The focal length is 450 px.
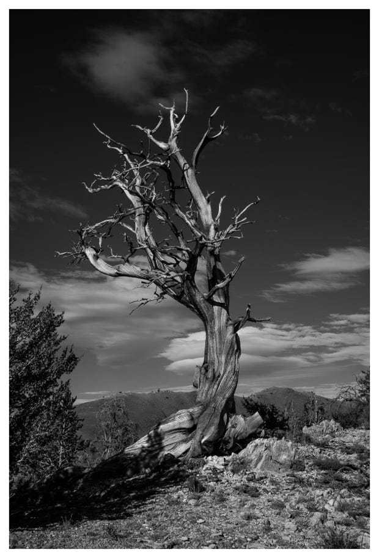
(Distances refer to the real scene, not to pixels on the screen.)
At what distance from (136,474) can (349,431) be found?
7733 millimetres

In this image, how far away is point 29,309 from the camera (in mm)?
8875

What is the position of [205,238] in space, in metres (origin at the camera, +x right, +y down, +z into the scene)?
(0.42, -1.06, 11.67)

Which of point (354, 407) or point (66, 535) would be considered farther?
point (354, 407)

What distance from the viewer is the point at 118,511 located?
27.0ft

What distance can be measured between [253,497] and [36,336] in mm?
5084

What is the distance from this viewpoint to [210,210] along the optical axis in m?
12.6

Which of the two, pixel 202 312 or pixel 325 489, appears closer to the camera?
pixel 325 489

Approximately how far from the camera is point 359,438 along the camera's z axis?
13.4 m

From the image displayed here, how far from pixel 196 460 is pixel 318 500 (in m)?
3.24

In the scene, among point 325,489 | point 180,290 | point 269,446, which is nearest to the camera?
point 325,489

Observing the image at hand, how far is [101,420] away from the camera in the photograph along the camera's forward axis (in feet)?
85.6

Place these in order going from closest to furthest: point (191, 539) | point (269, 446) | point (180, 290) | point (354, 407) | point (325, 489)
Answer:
point (191, 539)
point (325, 489)
point (269, 446)
point (180, 290)
point (354, 407)

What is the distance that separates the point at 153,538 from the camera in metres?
6.79

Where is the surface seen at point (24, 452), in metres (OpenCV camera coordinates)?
(-2.89, 3.04, 7.81)

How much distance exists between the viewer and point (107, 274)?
1295 centimetres

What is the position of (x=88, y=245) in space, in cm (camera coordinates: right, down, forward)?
(-310, -102, 1366)

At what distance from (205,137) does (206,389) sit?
278 inches

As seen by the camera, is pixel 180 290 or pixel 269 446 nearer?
pixel 269 446

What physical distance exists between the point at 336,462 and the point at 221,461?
8.49ft

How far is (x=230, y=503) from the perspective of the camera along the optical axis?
814 cm

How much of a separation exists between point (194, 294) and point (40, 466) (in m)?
10.4

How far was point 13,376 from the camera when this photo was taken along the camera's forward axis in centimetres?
796
